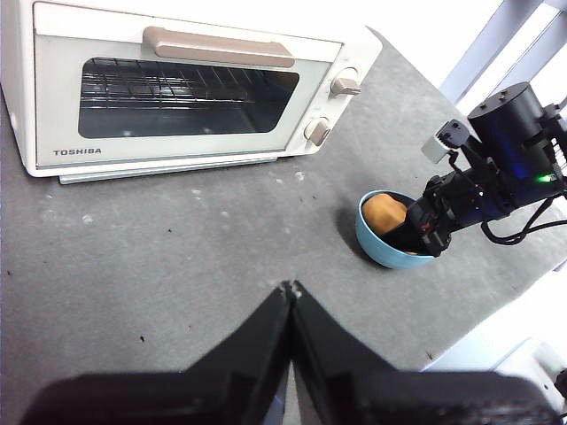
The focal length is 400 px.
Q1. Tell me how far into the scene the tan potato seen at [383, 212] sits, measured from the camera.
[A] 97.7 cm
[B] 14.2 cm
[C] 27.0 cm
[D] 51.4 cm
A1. [D]

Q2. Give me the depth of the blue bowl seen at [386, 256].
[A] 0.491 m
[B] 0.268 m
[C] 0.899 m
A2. [A]

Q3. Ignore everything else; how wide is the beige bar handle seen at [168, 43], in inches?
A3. 0.8 in

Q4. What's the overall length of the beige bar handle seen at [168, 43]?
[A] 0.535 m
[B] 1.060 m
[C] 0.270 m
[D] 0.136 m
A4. [D]

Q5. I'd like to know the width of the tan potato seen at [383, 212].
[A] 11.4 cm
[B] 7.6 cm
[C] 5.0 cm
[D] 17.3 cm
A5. [C]

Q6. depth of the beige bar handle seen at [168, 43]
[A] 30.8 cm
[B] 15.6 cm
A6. [A]

